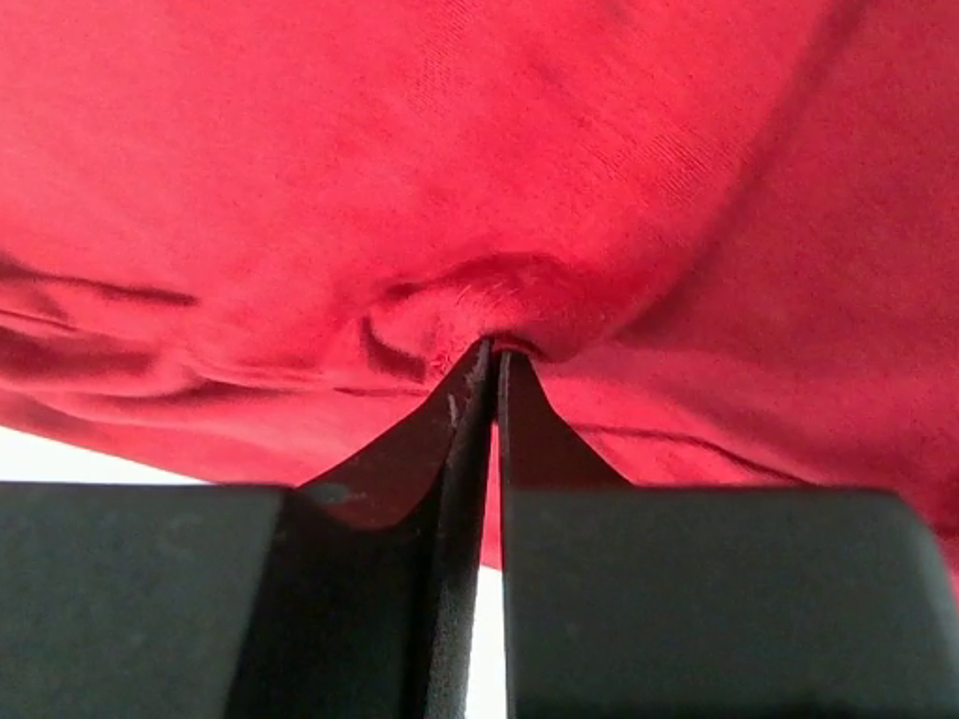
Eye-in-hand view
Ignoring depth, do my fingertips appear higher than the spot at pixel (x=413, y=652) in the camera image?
Yes.
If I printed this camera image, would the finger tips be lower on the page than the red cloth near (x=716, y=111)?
Yes.
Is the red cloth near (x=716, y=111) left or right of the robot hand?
Right.
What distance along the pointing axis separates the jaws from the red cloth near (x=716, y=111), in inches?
0.5 inches.
